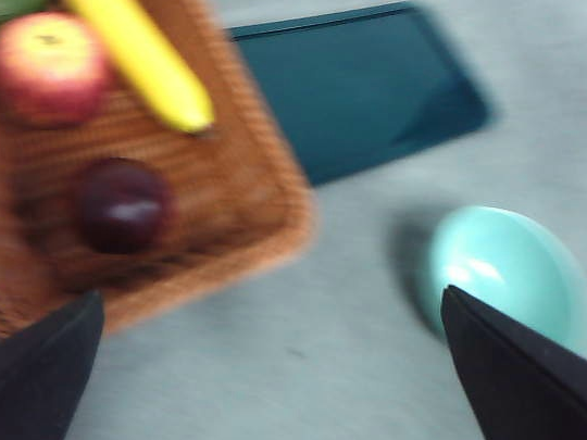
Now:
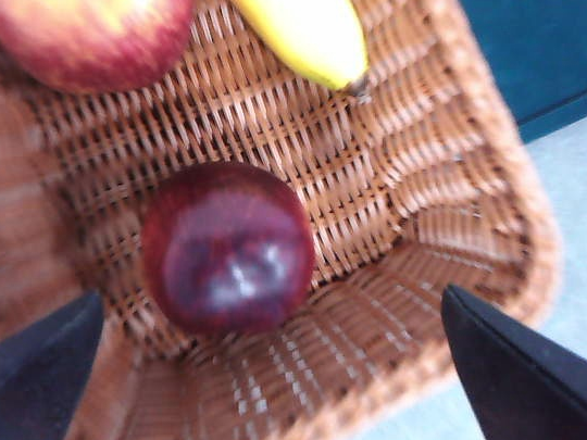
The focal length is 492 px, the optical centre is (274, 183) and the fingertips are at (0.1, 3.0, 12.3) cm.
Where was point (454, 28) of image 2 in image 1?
[245, 101]
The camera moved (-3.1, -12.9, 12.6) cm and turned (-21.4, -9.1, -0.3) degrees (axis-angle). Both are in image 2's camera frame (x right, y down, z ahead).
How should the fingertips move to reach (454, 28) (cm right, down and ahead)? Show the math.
In image 1: (245, 101)
Lens distortion: small
Without the rotation = (245, 101) rotated by (21.4, 9.1, 0.3) degrees = (327, -112)
Shift in y = -112 - 28 = -140 px
Pixels from centre = -112 - 183 = -295 px
Depth = (focal length * move down - pixels from centre * move ahead) / shift = (492 * (-12.9) - (-295) * 12.6) / (-140) = (-6346.8 - (-3717)) / (-140) = -2629.8 / (-140) = 18.8 cm
Right of the camera = (x - centre x) * depth / focal length = (454 - 274) * 18.8 / 492 = 6.9 cm
Down from the camera = (y - centre y) * depth / focal length = (28 - 183) * 18.8 / 492 = -5.9 cm
Offset = (right, down, depth) - fingertips = (6.9, -5.9, 18.8) - (0.1, 3.0, 12.3) = (6.8, -8.9, 6.5) cm
If I closed now, would that point be between the fingertips? no
